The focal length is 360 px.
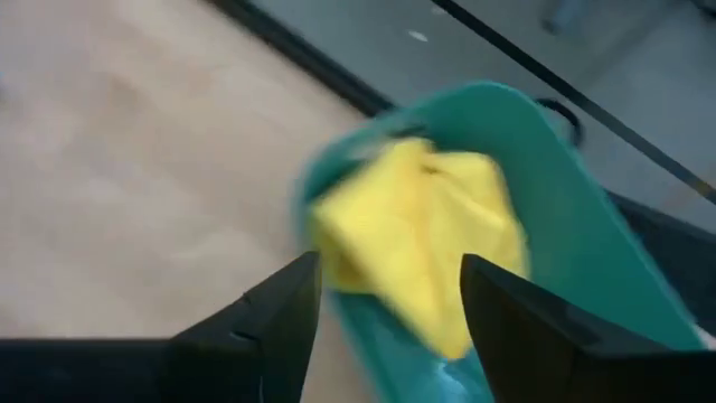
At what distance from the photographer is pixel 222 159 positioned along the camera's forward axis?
314 millimetres

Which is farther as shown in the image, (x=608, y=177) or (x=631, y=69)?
(x=631, y=69)

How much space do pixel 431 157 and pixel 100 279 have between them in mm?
261

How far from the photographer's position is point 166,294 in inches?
10.95

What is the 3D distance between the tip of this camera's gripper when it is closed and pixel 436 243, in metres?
0.138

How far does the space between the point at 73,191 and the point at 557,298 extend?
1.114ft

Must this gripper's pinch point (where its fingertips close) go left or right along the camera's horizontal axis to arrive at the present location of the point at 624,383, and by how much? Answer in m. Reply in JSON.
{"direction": "right", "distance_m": 0.026}

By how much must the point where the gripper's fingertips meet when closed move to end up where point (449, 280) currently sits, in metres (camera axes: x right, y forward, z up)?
(0.050, 0.136, -0.033)

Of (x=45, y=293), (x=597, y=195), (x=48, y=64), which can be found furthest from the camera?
(x=48, y=64)

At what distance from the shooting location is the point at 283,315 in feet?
0.225

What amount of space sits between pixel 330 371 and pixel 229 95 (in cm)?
25.2

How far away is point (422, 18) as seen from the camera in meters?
1.376

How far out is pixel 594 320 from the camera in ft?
0.221

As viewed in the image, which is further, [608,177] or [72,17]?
[608,177]

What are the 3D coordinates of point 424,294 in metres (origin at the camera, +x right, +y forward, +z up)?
(0.044, 0.246, -0.062)

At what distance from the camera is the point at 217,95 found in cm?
32.8

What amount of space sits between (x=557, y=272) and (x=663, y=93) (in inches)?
72.90

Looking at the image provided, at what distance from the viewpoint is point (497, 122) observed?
251 mm

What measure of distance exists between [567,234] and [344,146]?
0.175m

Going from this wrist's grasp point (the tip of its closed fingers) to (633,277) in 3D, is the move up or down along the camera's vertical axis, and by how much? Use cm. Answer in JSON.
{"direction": "down", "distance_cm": 2.9}

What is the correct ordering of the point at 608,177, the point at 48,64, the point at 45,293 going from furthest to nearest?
the point at 608,177
the point at 48,64
the point at 45,293

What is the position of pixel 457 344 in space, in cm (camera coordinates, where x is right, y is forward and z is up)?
(6.7, 24.9, -9.7)

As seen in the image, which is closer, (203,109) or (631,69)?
(203,109)

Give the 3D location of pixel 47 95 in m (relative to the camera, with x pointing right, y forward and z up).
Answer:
(-0.259, 0.300, 0.089)

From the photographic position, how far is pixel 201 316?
279mm

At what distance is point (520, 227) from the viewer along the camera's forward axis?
289 millimetres
